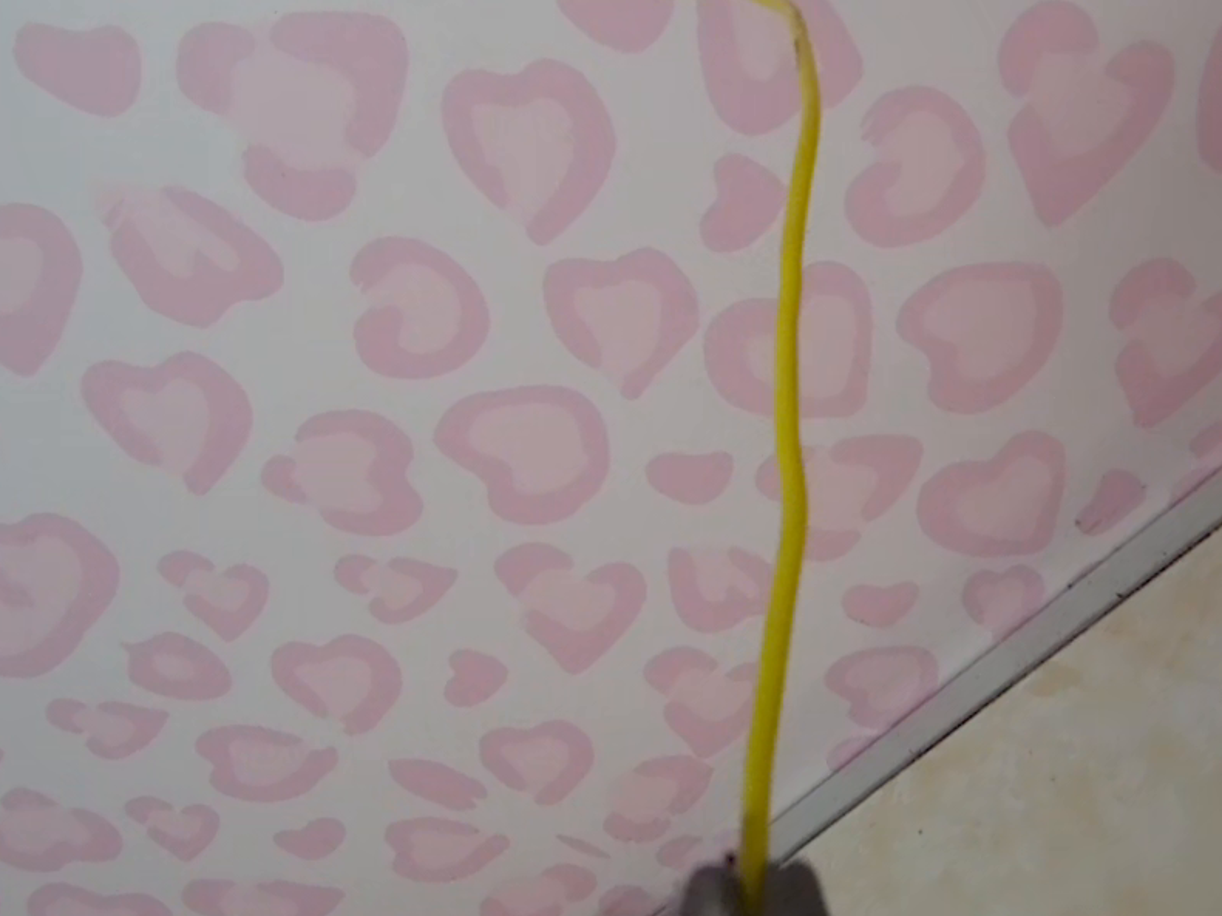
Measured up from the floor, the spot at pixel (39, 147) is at 440 mm.
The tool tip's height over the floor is 334 mm.
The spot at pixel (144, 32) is 431 mm above the floor.
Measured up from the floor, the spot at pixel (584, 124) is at 306 mm.
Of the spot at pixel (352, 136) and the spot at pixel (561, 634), the spot at pixel (561, 634) is lower.
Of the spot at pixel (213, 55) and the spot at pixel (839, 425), the spot at pixel (839, 425) is lower.
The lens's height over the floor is 403 mm.
